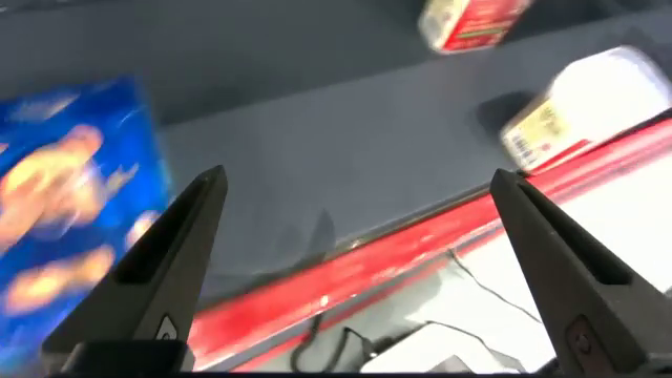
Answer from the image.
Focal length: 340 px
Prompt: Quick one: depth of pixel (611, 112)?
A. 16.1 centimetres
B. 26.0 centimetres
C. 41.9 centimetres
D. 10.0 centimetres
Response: B.

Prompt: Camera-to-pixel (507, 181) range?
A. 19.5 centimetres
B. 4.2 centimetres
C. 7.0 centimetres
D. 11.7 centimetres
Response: D.

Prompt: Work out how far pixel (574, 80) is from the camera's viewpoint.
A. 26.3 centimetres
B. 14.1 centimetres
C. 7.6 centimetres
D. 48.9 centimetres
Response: A.

